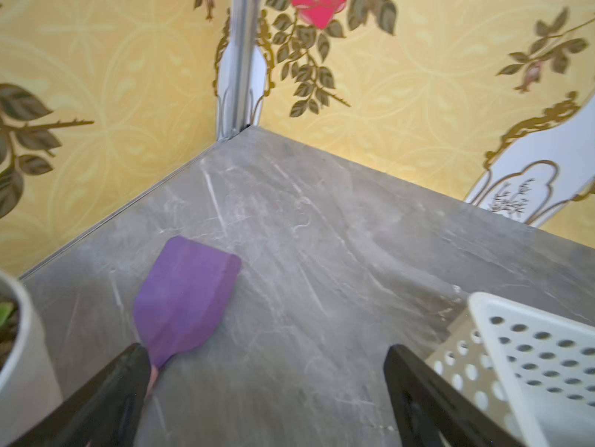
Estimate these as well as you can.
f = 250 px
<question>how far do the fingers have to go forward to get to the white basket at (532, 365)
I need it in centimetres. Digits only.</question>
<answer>5.9</answer>
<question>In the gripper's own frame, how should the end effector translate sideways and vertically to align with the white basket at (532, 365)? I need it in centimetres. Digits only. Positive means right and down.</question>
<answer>+20.6, +9.2</answer>
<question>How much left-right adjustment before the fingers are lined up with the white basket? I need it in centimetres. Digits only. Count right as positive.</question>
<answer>+20.6</answer>
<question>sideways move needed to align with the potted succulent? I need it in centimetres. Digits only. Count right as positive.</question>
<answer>-9.2</answer>
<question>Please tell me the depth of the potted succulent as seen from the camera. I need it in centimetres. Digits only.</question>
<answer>8.9</answer>
